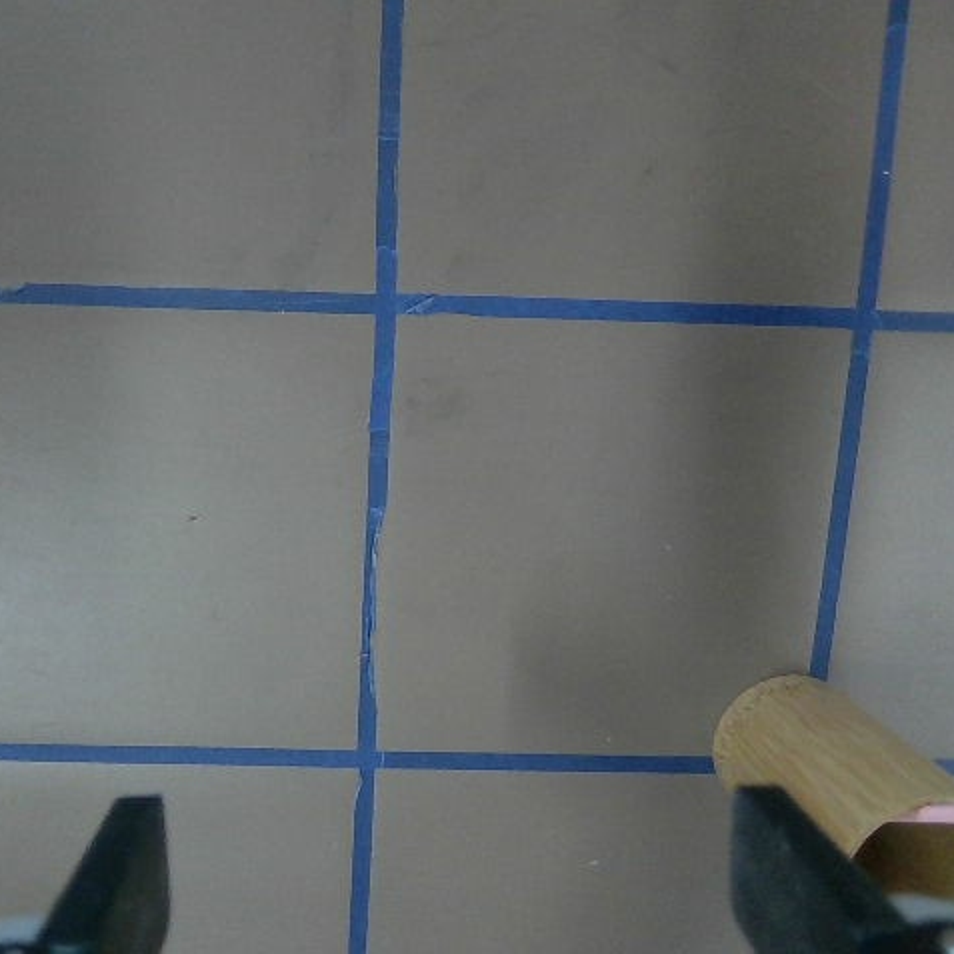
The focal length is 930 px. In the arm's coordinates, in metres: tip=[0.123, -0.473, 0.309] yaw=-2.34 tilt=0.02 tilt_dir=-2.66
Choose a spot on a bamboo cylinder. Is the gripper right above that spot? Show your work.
Bamboo cylinder: at (841, 777)
Spot straight below the gripper: (385, 514)
Gap right in the image ≈ 0.192 m
Gap up in the image ≈ -0.105 m
Image right, in the arm's axes = (cos(yaw), sin(yaw)) = (cos(-2.34), sin(-2.34)) = (-0.696, -0.718)
Image up, in the arm's axes = (-sin(yaw), cos(yaw)) = (0.718, -0.696)
Move = gap right × image right + gap up × image up = 0.192 × (-0.696, -0.718) + (-0.105) × (0.718, -0.696) = (-0.209, -0.065) m
Goal = tip + move = (0.123, -0.473) + (-0.209, -0.065) = (-0.086, -0.538) m
Length of the move = √((-0.209)² + (-0.065)²) = 0.219 m
Lined up (within 0.02 m)? 0.219 ≥ 0.02, so no
